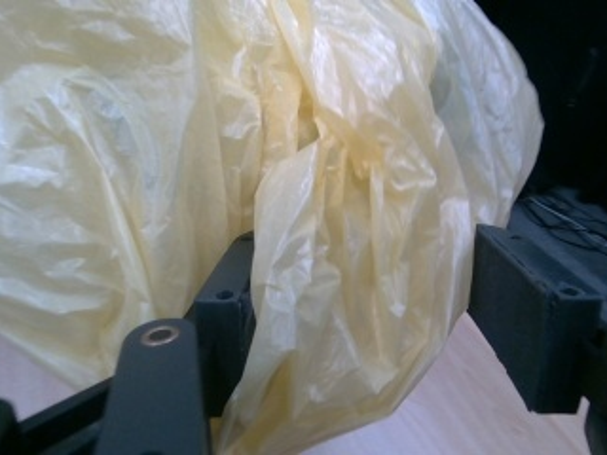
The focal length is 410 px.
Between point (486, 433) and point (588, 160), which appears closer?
point (486, 433)

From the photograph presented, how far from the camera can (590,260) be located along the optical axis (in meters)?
1.557

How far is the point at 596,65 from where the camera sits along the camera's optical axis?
131.0cm

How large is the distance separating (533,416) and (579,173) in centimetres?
193.3

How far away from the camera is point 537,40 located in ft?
4.129

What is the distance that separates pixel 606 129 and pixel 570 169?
0.226 m

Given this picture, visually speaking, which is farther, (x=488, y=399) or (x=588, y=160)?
(x=588, y=160)

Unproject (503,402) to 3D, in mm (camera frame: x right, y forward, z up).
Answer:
(174, 342, -153)

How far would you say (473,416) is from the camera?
328mm

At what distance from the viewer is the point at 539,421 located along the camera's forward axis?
13.09 inches

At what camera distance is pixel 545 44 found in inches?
49.68

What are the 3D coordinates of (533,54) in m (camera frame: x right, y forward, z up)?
(0.756, 1.285, 0.570)

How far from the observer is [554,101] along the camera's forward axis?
1375 mm

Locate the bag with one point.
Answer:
(251, 143)

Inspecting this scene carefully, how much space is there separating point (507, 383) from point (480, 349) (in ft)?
0.122

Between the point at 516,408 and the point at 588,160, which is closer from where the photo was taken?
the point at 516,408

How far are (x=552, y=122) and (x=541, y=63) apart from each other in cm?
24.7

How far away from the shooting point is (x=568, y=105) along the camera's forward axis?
1388 mm
